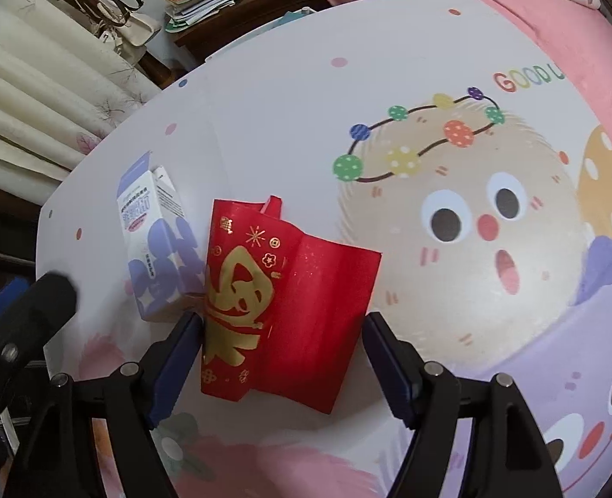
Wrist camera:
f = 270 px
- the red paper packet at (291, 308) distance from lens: 0.12 m
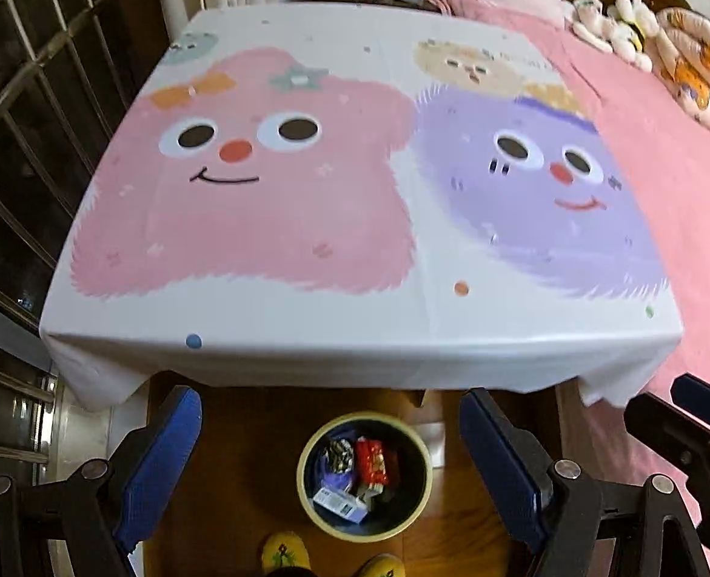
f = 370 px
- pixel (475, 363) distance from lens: 0.32 m
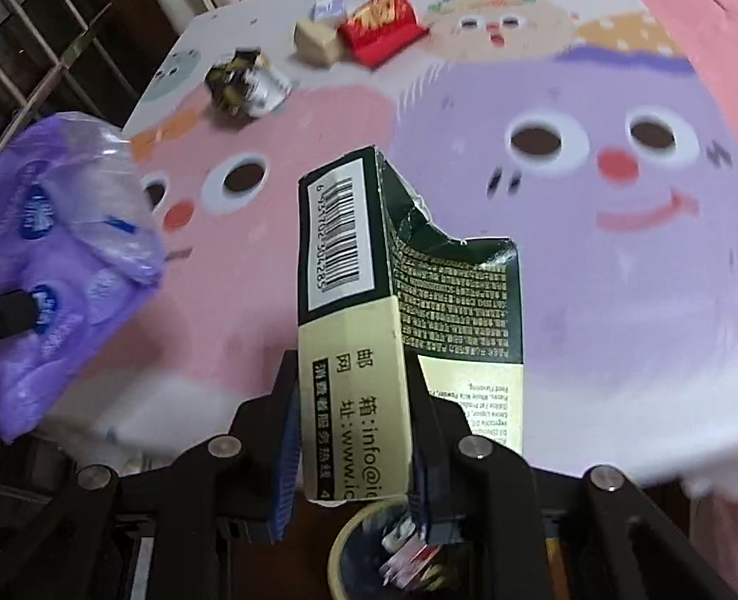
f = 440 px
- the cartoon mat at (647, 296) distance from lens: 0.24 m
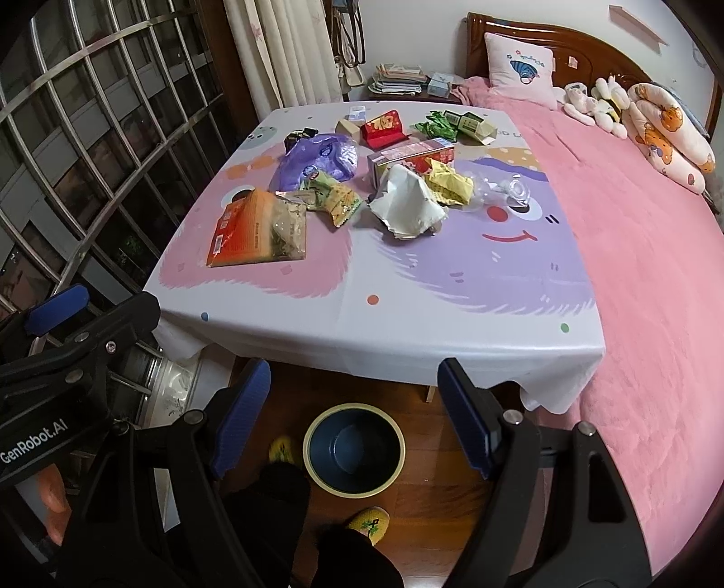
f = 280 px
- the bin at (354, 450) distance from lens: 0.81 m
